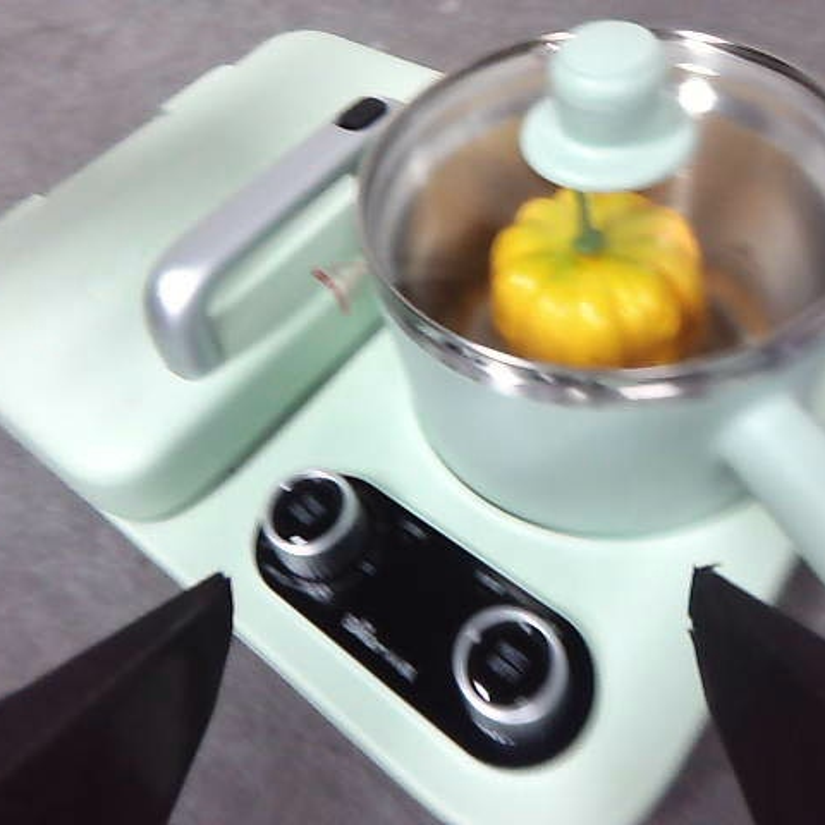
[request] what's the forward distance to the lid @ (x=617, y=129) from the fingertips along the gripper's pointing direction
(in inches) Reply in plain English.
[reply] Counting only the direction the gripper points, the lid @ (x=617, y=129) is ahead of the jaw tips by 4.6 in.
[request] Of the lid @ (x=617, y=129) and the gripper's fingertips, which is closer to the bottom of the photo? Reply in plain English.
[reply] The gripper's fingertips are nearer the bottom of the photo than the lid @ (x=617, y=129).
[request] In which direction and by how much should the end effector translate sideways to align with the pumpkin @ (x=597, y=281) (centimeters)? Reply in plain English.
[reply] With respect to the gripper tips, the lateral displacement of the pumpkin @ (x=597, y=281) is 4.8 cm right.
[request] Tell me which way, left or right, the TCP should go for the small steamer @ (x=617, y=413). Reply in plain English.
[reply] To reach the small steamer @ (x=617, y=413), the hand has to go right.
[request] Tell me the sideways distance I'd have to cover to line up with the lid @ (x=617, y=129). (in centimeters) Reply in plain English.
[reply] To line the gripper up with the lid @ (x=617, y=129), it needs to move 4.2 cm right.
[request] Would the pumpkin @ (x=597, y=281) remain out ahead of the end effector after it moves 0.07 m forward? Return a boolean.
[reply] True
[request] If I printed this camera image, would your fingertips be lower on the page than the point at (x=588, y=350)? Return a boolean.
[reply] True.
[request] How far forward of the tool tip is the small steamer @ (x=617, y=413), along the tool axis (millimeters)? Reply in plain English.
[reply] Ignoring sideways offset, the small steamer @ (x=617, y=413) is ahead of the fingertips along the gripper's pointing direction by 87 mm.
